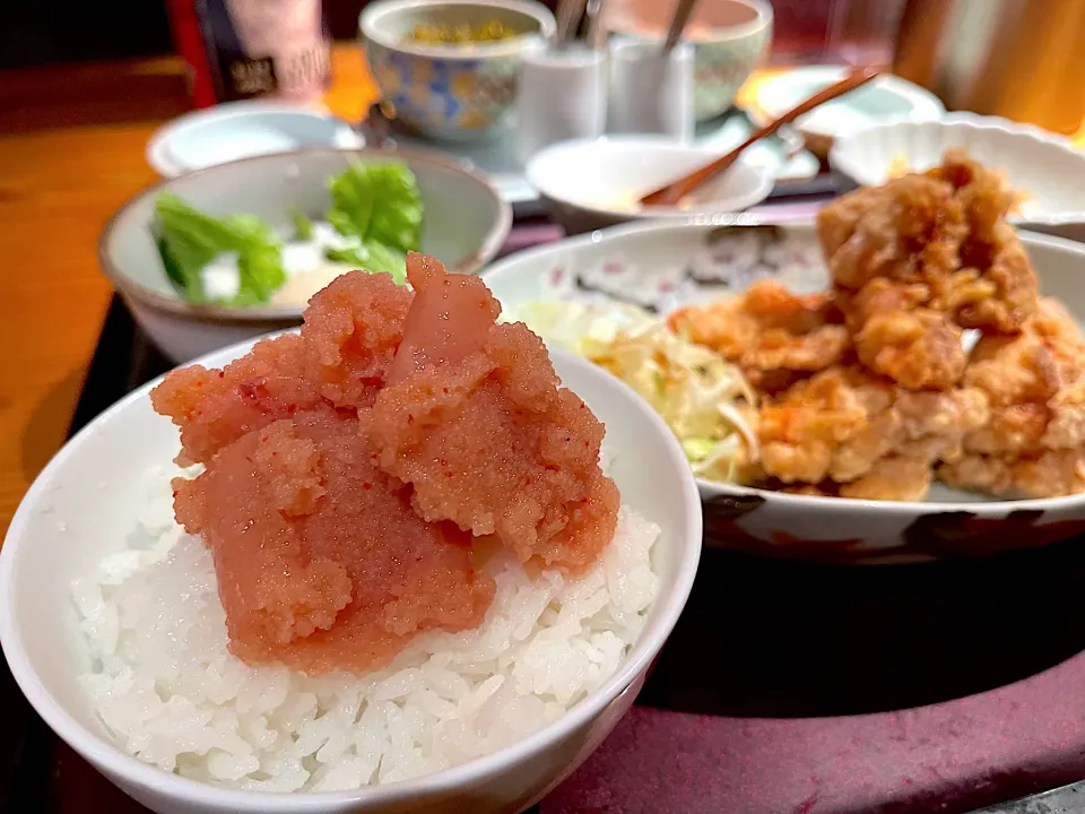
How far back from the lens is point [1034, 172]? 17 in
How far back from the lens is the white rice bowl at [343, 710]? 9 in
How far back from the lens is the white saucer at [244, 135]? 20 in
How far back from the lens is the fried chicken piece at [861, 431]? 12 in
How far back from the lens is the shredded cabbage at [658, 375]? 13 in
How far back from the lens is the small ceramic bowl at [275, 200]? 16 in
